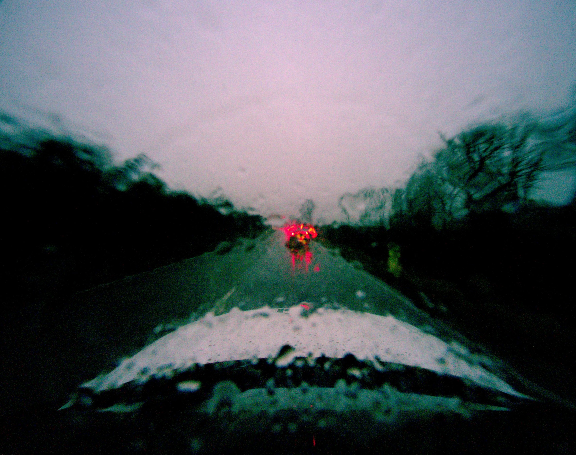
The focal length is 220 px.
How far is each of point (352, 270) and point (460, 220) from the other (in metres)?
17.3

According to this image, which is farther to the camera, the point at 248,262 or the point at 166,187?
the point at 166,187

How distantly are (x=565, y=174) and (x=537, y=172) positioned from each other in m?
7.75

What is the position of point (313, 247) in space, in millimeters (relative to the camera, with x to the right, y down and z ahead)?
(1632, 1600, 16647)

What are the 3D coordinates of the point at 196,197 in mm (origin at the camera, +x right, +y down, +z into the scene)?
(-10872, -3188, 24593)

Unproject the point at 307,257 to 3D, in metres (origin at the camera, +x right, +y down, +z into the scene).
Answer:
(1.21, 2.43, 16.80)

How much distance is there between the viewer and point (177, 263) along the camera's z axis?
10027mm

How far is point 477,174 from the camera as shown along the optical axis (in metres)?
25.8

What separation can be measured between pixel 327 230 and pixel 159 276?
3882 cm

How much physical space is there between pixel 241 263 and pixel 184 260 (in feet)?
11.7

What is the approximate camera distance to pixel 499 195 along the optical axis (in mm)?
24564

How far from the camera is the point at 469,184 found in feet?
114

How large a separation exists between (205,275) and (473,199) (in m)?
43.3

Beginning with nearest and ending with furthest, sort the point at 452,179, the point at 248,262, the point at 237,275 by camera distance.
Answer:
the point at 237,275 → the point at 248,262 → the point at 452,179

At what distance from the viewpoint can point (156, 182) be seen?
1741 cm

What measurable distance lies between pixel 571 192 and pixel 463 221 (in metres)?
11.1

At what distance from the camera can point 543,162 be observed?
954 inches

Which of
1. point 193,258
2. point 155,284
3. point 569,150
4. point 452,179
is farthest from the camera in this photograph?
point 452,179

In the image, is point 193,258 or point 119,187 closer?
point 193,258

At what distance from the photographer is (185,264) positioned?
361 inches

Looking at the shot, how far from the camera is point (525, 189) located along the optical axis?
25.2 meters

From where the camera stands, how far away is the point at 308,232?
17.1 meters

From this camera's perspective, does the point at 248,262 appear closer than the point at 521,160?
Yes
